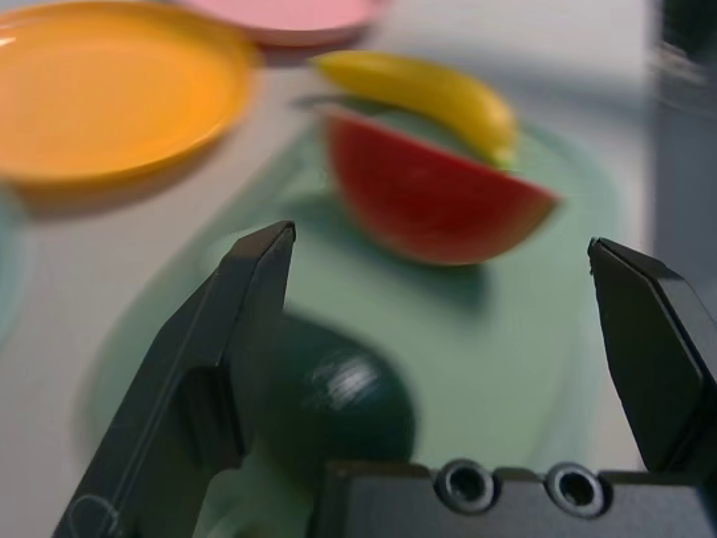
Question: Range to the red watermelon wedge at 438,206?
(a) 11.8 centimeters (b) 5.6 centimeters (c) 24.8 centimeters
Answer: c

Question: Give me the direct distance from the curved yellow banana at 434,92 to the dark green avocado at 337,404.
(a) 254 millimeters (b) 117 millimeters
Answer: a

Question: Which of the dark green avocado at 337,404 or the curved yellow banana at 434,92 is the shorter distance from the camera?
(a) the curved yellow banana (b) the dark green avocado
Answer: b

